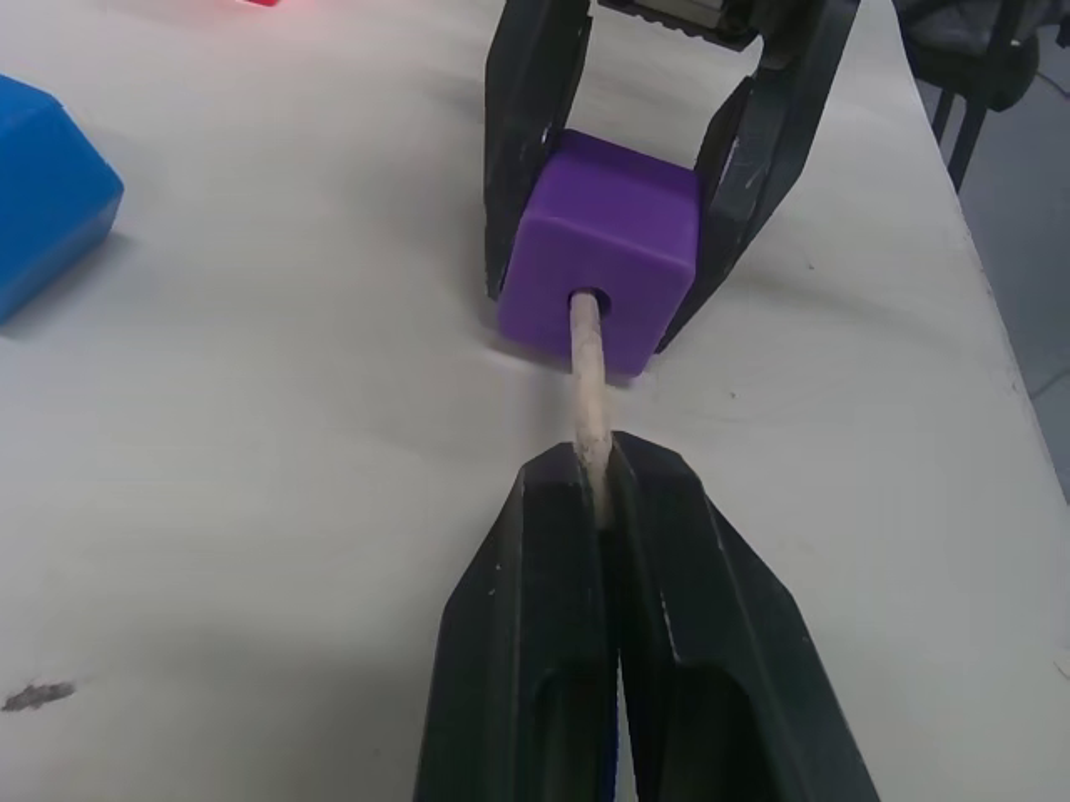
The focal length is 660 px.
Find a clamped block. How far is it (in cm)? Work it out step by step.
Pixel: (756, 146)
Opposite edges: (485, 187), (789, 187)
Span in the image = 789 − 485 = 304 px
Real span ≈ 5.4 cm
Distance from the camera = focal length × real span / span in the image = 660 × 5.4 / 304 = 11.7 cm
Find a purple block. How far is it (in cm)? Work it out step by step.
Pixel: (611, 216)
Opposite edges: (519, 228), (690, 285)
Span in the image = √((690 − 519)² + (285 − 228)²) = 180 px
Real span ≈ 3.0 cm
Distance from the camera = focal length × real span / span in the image = 660 × 3.0 / 180 = 11.0 cm
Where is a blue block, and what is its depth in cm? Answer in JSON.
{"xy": [61, 192], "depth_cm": 10.5}
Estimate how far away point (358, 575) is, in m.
0.101
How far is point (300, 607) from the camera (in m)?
0.097
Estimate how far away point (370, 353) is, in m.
0.126
